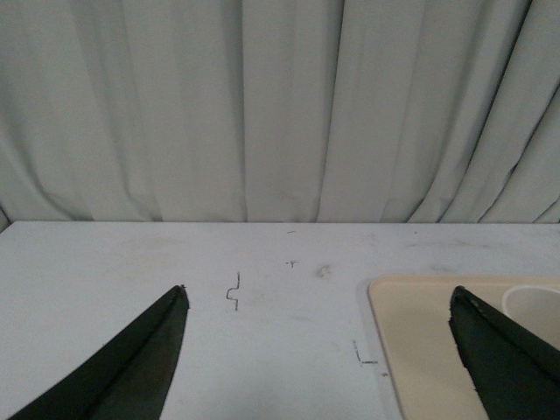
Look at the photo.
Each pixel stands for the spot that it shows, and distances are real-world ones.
How far is the point at (x=482, y=206) located from the point at (x=486, y=20)? Tell me briefly.
Answer: 11.3 inches
How far is the point at (x=88, y=71) located from the point at (x=192, y=152)? Tell me briefly.
Answer: 6.2 inches
How far is the point at (x=87, y=258) located from the point at (x=186, y=117)? Tell me briefly.
Answer: 10.1 inches
What's the range from the camera to the point at (x=88, y=71)? Tell me briefly.
Answer: The point at (x=88, y=71) sits about 16.6 inches away.
From the camera's point of view, is the point at (x=192, y=152) or the point at (x=244, y=32) farther away? Tell me briefly.
Answer: The point at (x=192, y=152) is deeper.
What's the z-distance of the point at (x=486, y=20) from the camera? Tell me briefly.
Answer: Maybe 16.2 inches.
What's the camera's distance to the point at (x=186, y=117)? Tell me briefly.
Answer: 18.1 inches, roughly.
The point at (x=482, y=206) is how far from the camera? Tell me briefly.
Answer: 22.7 inches from the camera.
